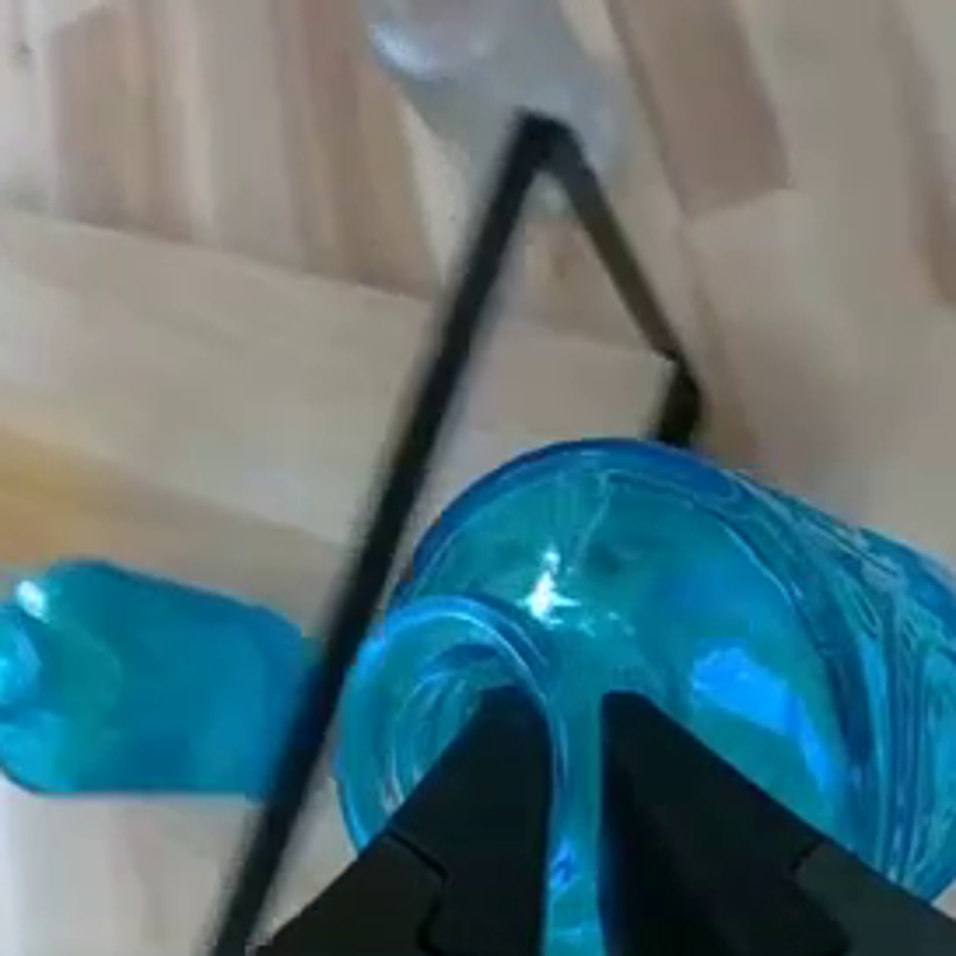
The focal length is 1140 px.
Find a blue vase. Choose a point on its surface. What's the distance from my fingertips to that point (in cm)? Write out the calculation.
Where the fingertips would meet: pixel (581, 747), depth ≈ 11.0 cm
Blue vase: pixel (124, 677), depth ≈ 28.3 cm
Ahead = object depth − fingertip depth = 28.3 − 11.0 = 17.3 cm
Right of the fingertips ≈ -9.8 cm
Down from the fingertips ≈ 1.3 cm
Total distance = √(ahead² + right² + down²) = √(17.3² + (-9.8)² + 1.3²) = 19.9 cm
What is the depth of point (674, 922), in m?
0.074
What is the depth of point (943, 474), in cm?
35.0
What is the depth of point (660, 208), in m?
0.403
